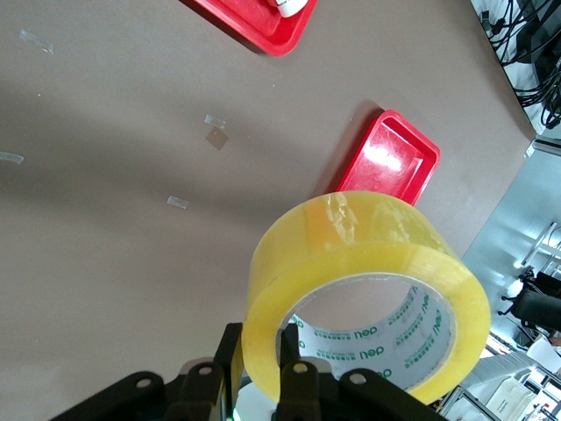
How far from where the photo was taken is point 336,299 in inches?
32.89

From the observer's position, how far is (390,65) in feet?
2.062

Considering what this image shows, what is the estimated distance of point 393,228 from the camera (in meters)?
0.133

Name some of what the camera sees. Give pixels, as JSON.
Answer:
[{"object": "roll", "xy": [367, 289]}]

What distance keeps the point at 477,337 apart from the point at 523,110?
3.604ft

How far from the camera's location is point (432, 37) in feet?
2.150

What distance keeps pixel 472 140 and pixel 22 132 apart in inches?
38.26

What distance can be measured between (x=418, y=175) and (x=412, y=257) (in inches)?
28.75

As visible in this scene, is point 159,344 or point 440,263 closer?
point 440,263

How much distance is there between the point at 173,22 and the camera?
1.335 feet

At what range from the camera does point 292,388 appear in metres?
0.105

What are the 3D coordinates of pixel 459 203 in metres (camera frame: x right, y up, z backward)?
(0.542, 0.032, -1.038)

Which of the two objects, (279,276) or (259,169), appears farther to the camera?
(259,169)

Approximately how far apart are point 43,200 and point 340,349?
0.407m

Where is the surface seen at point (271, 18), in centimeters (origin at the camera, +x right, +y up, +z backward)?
(-1.6, 26.8, -46.3)

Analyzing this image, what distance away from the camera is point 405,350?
0.584 ft

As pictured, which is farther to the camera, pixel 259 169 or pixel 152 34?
pixel 259 169

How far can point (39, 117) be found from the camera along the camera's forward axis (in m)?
0.376
